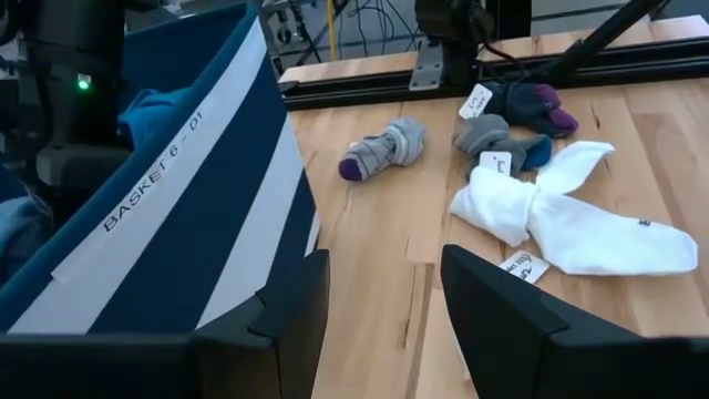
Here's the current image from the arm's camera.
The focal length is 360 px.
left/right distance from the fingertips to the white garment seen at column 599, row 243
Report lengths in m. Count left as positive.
-0.218
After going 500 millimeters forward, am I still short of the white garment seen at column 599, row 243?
Nope.
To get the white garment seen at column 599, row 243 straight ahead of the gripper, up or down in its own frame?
down
